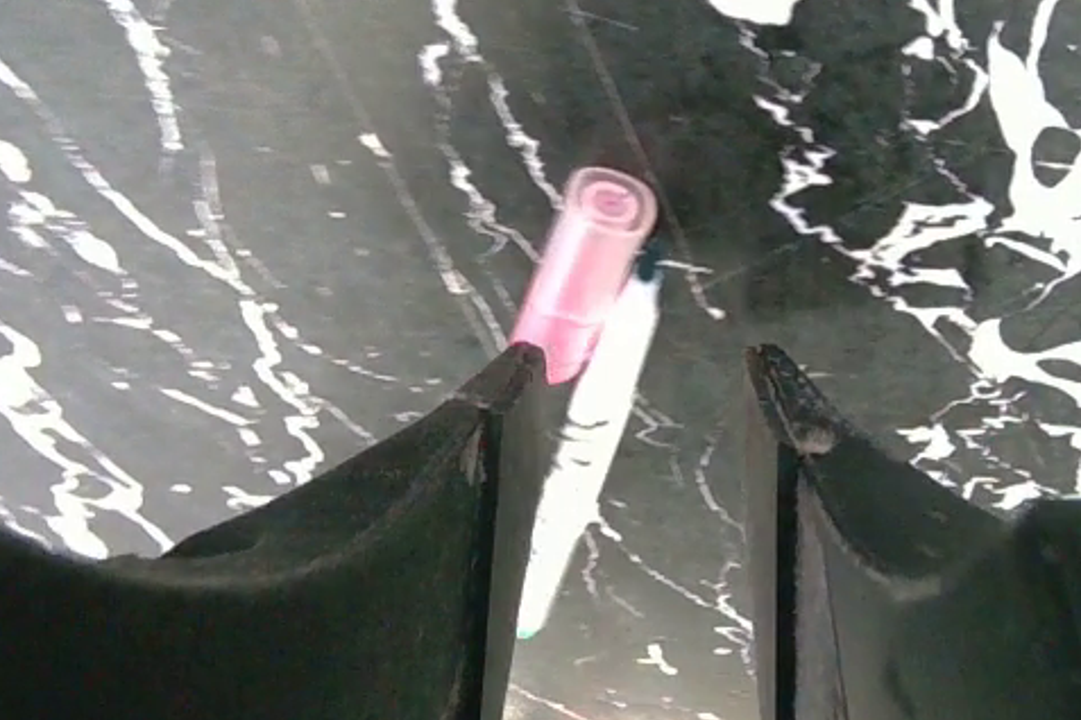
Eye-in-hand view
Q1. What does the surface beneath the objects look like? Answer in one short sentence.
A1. It is a dark, marble-patterned surface with white veins.

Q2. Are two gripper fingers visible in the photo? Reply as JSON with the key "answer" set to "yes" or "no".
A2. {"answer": "yes"}

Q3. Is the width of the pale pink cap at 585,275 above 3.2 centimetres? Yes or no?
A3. No.

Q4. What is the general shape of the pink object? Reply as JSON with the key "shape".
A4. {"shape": "cylindrical"}

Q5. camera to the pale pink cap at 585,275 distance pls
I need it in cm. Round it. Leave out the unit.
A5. 14

